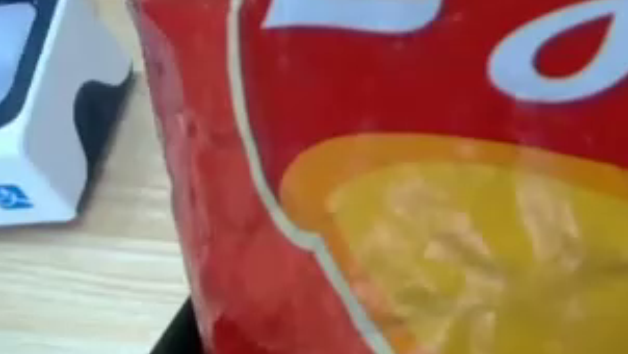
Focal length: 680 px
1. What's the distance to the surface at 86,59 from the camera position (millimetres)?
Close to 373 millimetres.
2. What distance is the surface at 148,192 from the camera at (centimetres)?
About 35.8 centimetres.
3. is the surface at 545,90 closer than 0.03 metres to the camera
no
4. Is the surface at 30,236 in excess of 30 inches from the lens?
no
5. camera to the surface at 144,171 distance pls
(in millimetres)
Approximately 366 millimetres.
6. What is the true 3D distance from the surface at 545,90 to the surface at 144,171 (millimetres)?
Straight line: 334 millimetres.
